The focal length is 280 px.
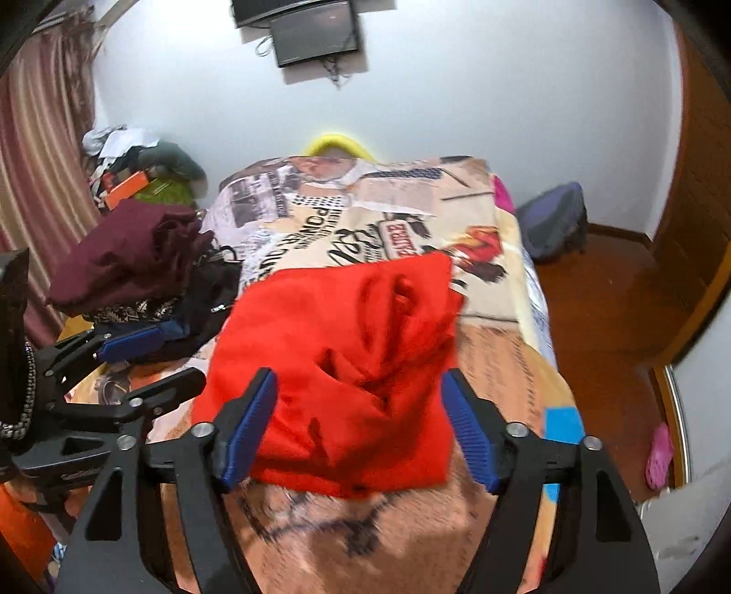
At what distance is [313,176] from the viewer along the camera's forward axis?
0.674 meters

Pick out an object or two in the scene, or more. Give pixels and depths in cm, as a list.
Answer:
- dark backpack (553, 225): 102.1 cm
- maroon garment (132, 251): 27.7 cm
- bed cover (412, 214): 57.2 cm

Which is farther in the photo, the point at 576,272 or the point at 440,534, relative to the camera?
the point at 576,272

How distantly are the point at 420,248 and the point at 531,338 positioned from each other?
0.824 ft

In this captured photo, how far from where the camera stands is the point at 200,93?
3.430 ft

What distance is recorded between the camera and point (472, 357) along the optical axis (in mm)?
273

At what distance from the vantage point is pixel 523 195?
1.263 m

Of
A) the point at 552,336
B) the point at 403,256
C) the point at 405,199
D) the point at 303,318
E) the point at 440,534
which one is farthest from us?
the point at 552,336

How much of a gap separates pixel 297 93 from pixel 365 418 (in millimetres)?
1452

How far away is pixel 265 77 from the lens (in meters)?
1.003

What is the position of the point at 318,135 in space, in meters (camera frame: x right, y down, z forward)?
(-0.192, -0.859, 1.235)

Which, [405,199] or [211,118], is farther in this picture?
[211,118]

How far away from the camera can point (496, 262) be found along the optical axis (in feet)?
1.500

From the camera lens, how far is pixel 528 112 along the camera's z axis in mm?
921

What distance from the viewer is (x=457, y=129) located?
109.5cm

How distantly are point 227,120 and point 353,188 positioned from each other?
115.5 centimetres

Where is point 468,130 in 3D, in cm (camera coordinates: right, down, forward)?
(53.5, -83.7, 108.6)

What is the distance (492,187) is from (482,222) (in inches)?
5.47
